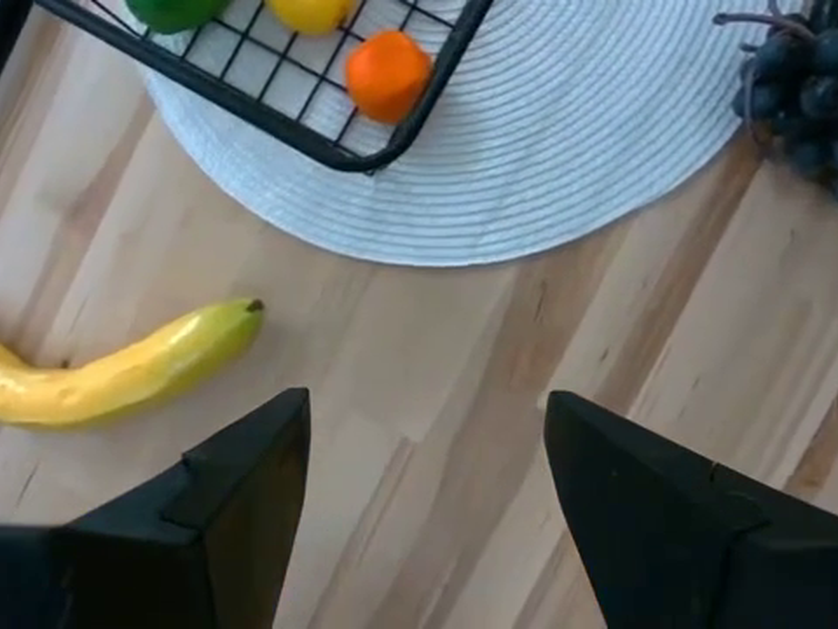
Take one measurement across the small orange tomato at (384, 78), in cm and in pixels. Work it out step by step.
Actual span ≈ 4.0 cm
Edges: (357, 105), (417, 46)
Span in the image = sqrt((417 - 357)^2 + (105 - 46)^2) = 84 px
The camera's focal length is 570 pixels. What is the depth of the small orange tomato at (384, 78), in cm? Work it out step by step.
Depth = focal length * actual span / span in the image = 570 * 4.0 / 84 = 27.1 cm
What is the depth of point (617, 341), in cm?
29.9
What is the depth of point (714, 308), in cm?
29.4
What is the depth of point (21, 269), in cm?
33.0
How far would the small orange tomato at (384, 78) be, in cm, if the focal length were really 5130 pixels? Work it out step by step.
Depth = focal length * actual span / span in the image = 5130 * 4.0 / 84 = 244.3 cm
